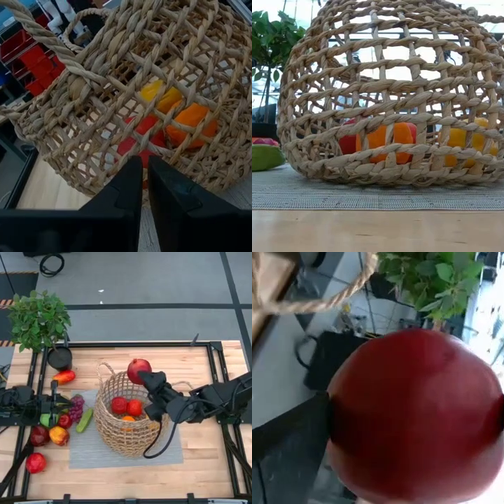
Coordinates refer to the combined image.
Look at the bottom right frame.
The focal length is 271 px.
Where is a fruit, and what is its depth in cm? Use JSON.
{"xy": [416, 412], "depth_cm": 8.7}
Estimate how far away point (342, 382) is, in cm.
10.1
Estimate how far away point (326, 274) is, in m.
2.997
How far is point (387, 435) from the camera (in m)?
0.089
